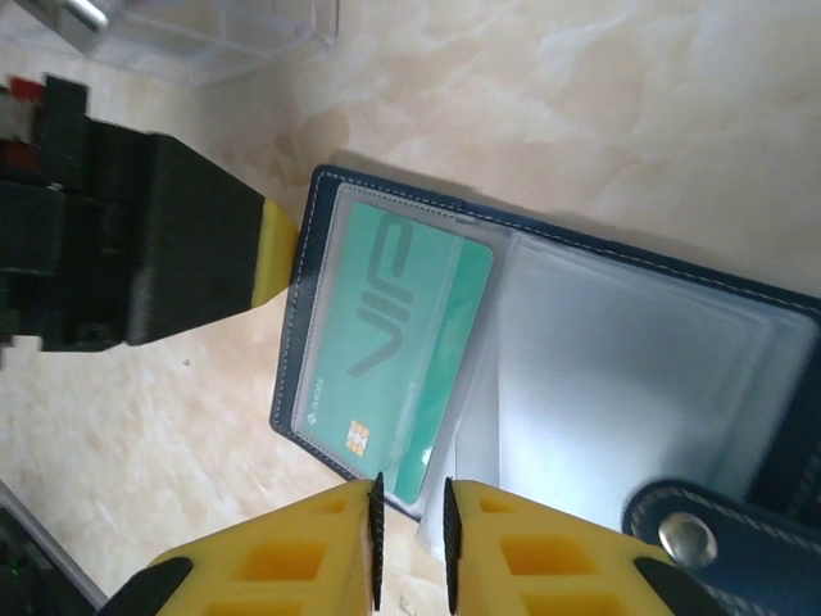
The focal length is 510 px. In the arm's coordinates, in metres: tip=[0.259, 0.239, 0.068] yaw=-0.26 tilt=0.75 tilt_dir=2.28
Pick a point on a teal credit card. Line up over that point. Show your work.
Teal credit card: pixel (408, 282)
Spot straight below the gripper: (541, 431)
Offset right in the image ≈ -0.040 m
Offset up in the image ≈ 0.041 m
Image right, in the arm's axes = (cos(yaw), sin(yaw)) = (cos(-0.26), sin(-0.26)) = (0.966, -0.257)
Image up, in the arm's axes = (-sin(yaw), cos(yaw)) = (0.257, 0.966)
Move = offset right · image right + offset up · image up = -0.040 · (0.966, -0.257) + 0.041 · (0.257, 0.966) = (-0.028, 0.050) m
Goal = tip + move = (0.259, 0.239) + (-0.028, 0.050) = (0.231, 0.289) m
Length of the move = √((-0.028)² + 0.050²) = 0.057 m
Lined up before the move (within 0.02 m)? 0.057 ≥ 0.02, so no
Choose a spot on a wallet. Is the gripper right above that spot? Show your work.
Wallet: pixel (574, 371)
Spot straight below the gripper: (541, 431)
Offset right in the image ≈ 0.009 m
Offset up in the image ≈ 0.017 m
Image right, in the arm's axes = (cos(yaw), sin(yaw)) = (cos(-0.26), sin(-0.26)) = (0.966, -0.257)
Image up, in the arm's axes = (-sin(yaw), cos(yaw)) = (0.257, 0.966)
Move = offset right · image right + offset up · image up = 0.009 · (0.966, -0.257) + 0.017 · (0.257, 0.966) = (0.013, 0.014) m
Goal = tip + move = (0.259, 0.239) + (0.013, 0.014) = (0.272, 0.253) m
Length of the move = √(0.013² + 0.014²) = 0.019 m
Lined up (within 0.02 m)? 0.019 < 0.02, so yes
